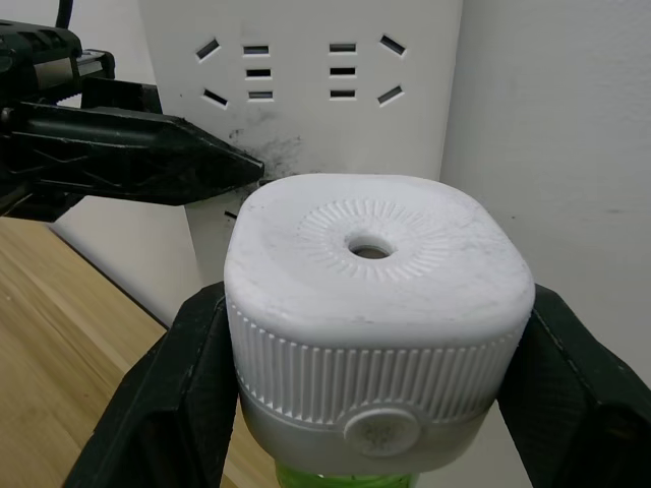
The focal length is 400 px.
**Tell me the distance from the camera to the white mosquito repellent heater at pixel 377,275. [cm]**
The white mosquito repellent heater at pixel 377,275 sits about 6.8 cm away.

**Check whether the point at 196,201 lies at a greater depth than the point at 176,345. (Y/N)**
Y

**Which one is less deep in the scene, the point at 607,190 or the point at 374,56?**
Should be the point at 374,56.

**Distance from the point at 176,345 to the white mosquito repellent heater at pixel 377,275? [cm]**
Around 3.6 cm, point to point.

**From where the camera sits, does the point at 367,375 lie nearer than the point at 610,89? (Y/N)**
Y

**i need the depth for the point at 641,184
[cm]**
13.0 cm.

